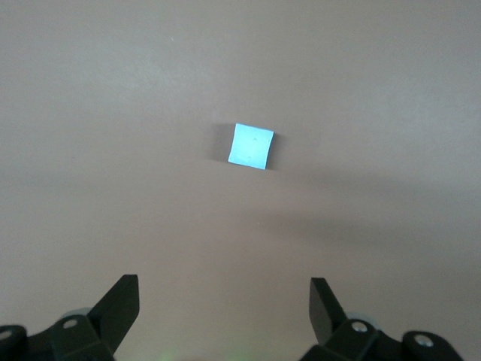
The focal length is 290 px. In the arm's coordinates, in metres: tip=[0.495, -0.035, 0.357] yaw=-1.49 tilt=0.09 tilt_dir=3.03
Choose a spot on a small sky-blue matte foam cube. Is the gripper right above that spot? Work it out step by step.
Small sky-blue matte foam cube: pixel (251, 143)
Where the gripper would land: (240, 182)
Error right in the image ≈ 0.020 m
Error up in the image ≈ 0.074 m
Image right, in the arm's axes = (cos(yaw), sin(yaw)) = (cos(-1.49), sin(-1.49)) = (0.081, -0.997)
Image up, in the arm's axes = (-sin(yaw), cos(yaw)) = (0.997, 0.081)
Move = error right * image right + error up * image up = 0.020 * (0.081, -0.997) + 0.074 * (0.997, 0.081) = (0.075, -0.014) m
Target = tip + move = (0.495, -0.035) + (0.075, -0.014) = (0.570, -0.049) m
Length of the move = sqrt(0.075^2 + (-0.014)^2) = 0.076 m
Lined up (within 0.02 m)? 0.076 >= 0.02, so no
